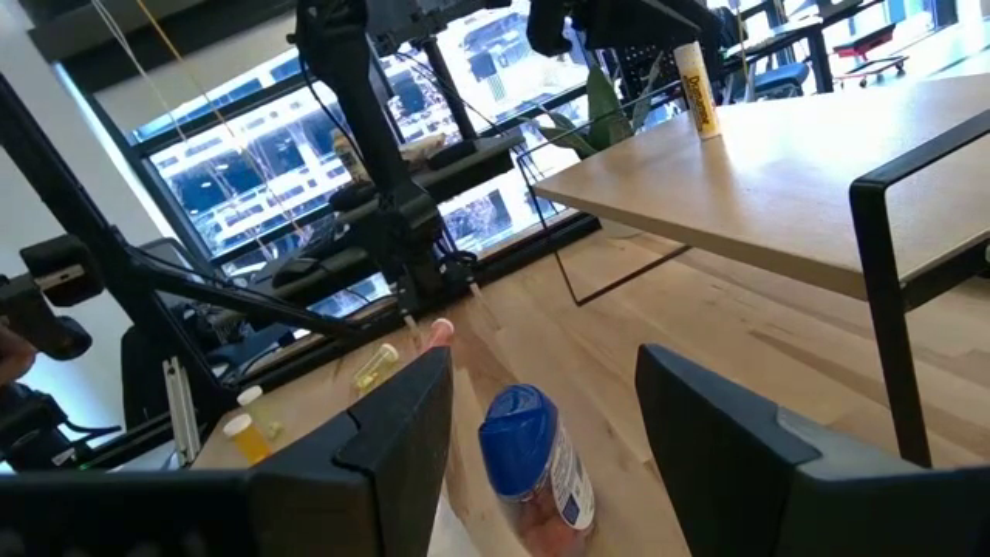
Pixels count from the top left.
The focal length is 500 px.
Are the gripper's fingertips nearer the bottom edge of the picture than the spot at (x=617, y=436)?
no
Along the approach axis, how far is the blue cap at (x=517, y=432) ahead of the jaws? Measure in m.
0.121 meters
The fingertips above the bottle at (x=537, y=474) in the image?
yes
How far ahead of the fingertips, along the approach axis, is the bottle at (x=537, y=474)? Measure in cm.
10.9 centimeters
